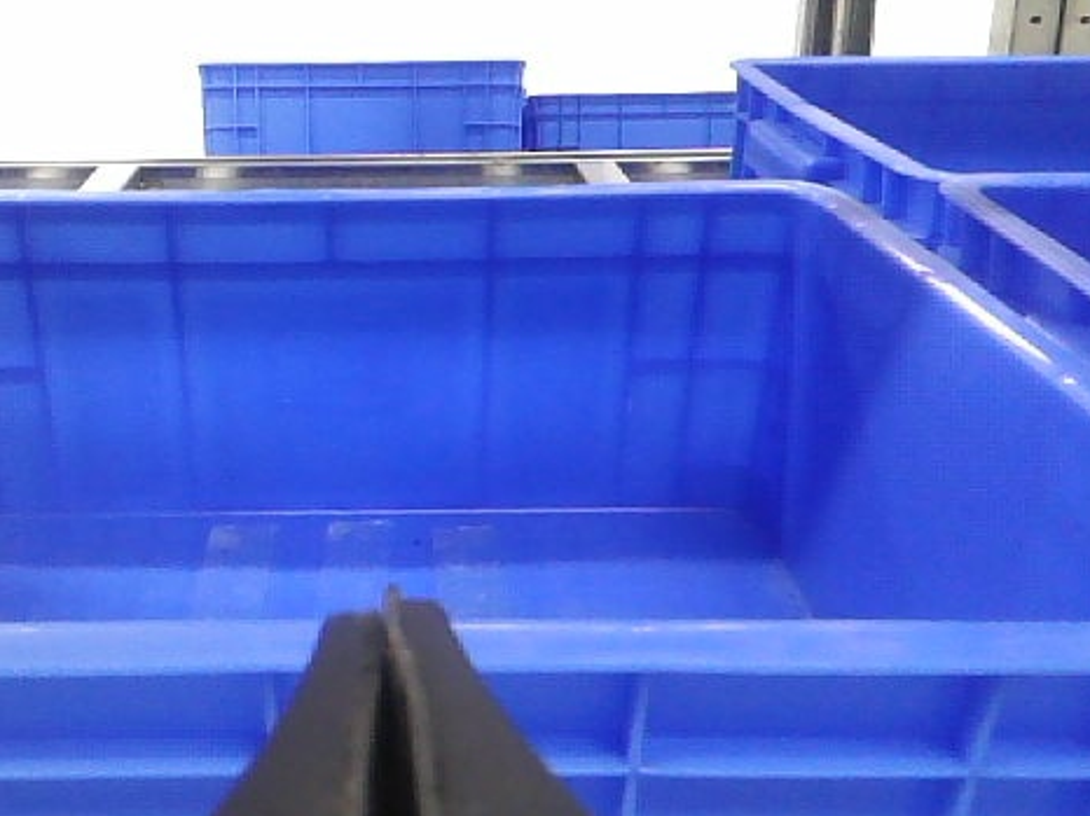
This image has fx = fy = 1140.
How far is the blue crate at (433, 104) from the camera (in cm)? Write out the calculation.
Actual span ≈ 40.1 cm
Opposite edges: (205, 110), (520, 106)
Span in pixels = sqrt((520 - 205)^2 + (110 - 106)^2) = 315 px
Depth = focal length * actual span / span in pixels = 1140 * 40.1 / 315 = 145.1 cm
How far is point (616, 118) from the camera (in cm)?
172.6
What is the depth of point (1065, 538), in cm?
30.3
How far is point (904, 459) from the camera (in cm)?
39.3
